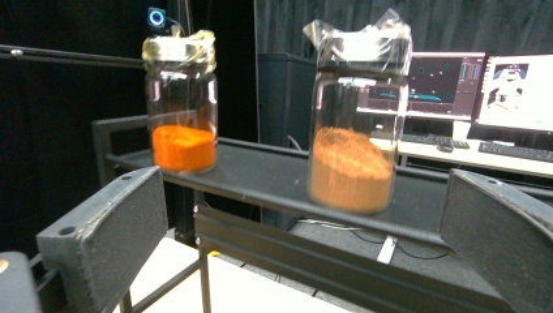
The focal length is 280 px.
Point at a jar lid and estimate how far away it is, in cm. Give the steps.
Pixel: (189, 50)
Edge pixels: (142, 51), (214, 51)
Apparent size = 214 − 142 = 72 px
Real size ≈ 5.3 cm
Distance = focal length × real size ÷ apparent size = 280 × 5.3 ÷ 72 = 20.6 cm
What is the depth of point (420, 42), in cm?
181.2
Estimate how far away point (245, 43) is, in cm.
130.1
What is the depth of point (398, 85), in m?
0.149
